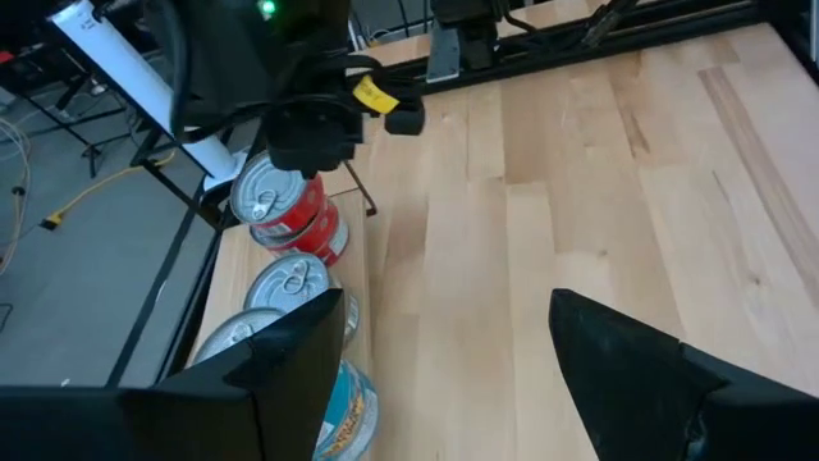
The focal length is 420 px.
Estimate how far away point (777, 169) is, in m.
0.40
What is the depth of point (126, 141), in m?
2.67
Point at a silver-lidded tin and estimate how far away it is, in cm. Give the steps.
Pixel: (254, 319)
Edges: (199, 348), (274, 308)
Size in the image = √((274 - 199)² + (348 - 308)²) = 85 px
True size ≈ 5.6 cm
Depth = focal length · true size / size in the image = 420 · 5.6 / 85 = 27.7 cm
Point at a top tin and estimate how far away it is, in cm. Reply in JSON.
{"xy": [269, 187], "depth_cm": 39.5}
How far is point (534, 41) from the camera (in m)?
0.61
